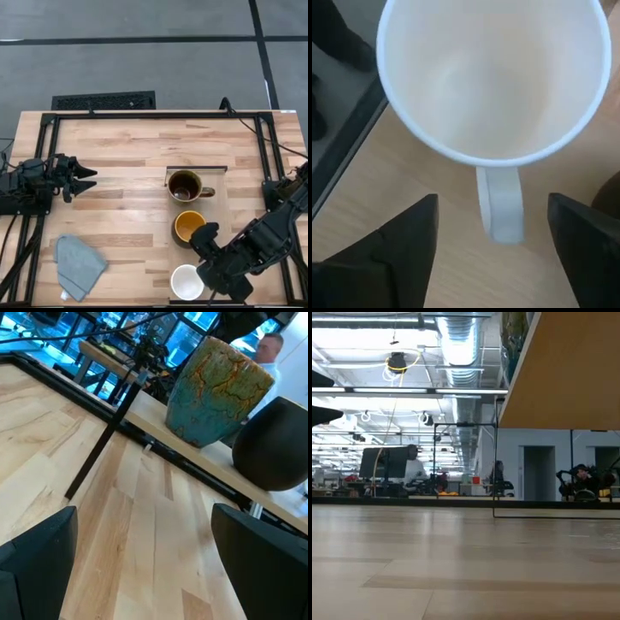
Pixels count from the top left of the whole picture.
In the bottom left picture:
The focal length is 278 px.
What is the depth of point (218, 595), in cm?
39.3
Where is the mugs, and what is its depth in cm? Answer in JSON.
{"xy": [282, 440], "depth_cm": 34.3}
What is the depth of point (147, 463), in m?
0.671
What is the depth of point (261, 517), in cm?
77.2
